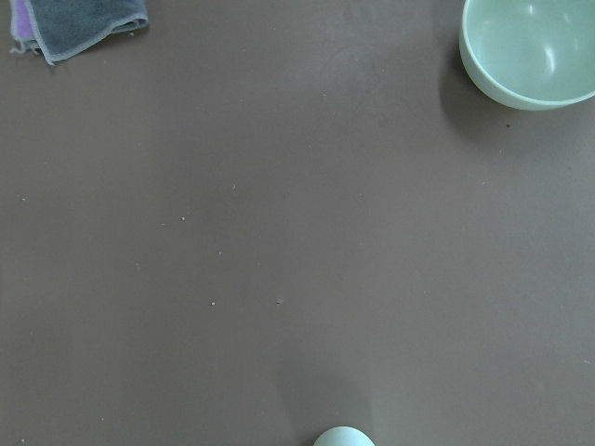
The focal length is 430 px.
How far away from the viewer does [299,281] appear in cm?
38.0

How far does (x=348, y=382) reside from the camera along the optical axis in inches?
14.50

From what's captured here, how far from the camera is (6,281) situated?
39.0 cm

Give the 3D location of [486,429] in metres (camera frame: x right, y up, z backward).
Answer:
(0.158, -0.175, -0.360)

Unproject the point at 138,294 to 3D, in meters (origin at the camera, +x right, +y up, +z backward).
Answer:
(-0.143, -0.065, -0.384)

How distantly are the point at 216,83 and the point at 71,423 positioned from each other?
331mm

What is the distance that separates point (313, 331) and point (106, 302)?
18.7 cm

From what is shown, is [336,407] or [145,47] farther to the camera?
[145,47]

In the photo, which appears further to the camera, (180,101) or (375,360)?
(180,101)

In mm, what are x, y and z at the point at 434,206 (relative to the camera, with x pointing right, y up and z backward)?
(121, 13, -383)

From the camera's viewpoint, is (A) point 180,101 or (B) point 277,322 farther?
(A) point 180,101

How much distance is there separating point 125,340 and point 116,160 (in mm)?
164

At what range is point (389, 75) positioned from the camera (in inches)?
15.71

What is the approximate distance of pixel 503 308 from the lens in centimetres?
37.1

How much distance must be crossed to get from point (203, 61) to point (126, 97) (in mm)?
79

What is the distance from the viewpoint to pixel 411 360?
0.37 metres

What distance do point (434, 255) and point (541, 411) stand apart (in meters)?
0.16

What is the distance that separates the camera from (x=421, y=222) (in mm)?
382

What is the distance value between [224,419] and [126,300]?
0.14 meters

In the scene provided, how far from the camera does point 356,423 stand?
364 mm

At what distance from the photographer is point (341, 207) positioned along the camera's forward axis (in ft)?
1.27
